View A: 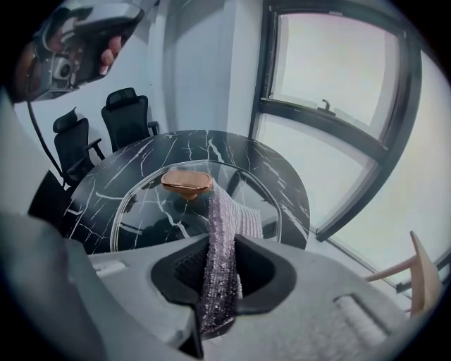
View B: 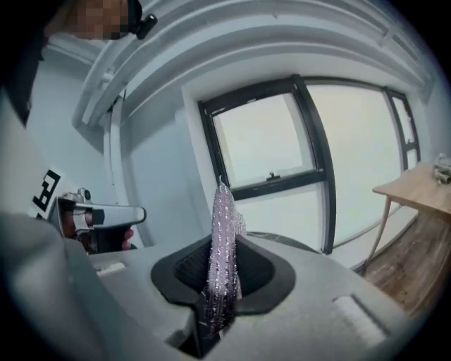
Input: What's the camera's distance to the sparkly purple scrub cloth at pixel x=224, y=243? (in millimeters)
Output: 91 mm
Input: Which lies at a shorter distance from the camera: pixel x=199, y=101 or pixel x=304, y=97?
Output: Pixel x=304, y=97
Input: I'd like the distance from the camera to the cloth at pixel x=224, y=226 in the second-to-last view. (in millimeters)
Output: 99 mm
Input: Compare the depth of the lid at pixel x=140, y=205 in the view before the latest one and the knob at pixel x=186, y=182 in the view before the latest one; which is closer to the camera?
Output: The knob
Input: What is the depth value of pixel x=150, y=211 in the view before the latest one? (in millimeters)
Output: 167 mm
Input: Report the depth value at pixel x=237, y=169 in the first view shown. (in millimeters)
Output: 288 mm
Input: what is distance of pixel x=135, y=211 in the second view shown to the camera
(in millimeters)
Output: 125 mm
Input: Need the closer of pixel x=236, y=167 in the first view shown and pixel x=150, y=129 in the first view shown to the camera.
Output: Pixel x=236, y=167 in the first view shown
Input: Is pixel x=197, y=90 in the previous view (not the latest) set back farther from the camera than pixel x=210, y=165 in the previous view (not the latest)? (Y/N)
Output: Y
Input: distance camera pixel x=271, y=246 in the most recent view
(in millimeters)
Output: 72 mm
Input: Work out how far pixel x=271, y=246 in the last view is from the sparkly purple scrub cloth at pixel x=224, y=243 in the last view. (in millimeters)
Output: 43 mm
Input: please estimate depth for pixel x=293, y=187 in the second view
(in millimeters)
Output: 767 mm
